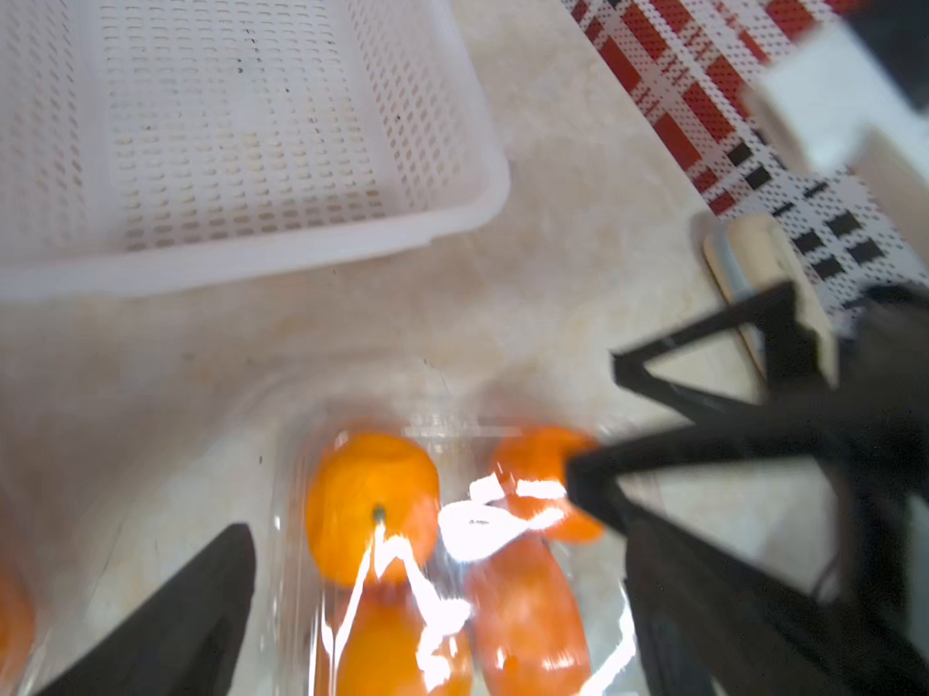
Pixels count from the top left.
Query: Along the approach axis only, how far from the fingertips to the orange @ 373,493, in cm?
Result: around 9.6 centimeters
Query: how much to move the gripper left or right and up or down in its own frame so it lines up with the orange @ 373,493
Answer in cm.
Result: left by 3.3 centimeters, then down by 9.5 centimeters
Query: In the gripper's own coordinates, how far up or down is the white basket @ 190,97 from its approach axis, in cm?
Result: up by 6.7 centimeters
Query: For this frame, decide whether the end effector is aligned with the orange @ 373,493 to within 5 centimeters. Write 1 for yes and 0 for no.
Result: 0
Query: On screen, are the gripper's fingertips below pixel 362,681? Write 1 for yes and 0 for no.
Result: 0
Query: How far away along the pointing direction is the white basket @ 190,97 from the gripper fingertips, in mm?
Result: around 289 millimeters
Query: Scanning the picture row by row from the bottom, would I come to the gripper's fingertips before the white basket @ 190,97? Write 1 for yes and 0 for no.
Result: 1
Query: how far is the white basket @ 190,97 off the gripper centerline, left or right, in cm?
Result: left by 18.1 centimeters
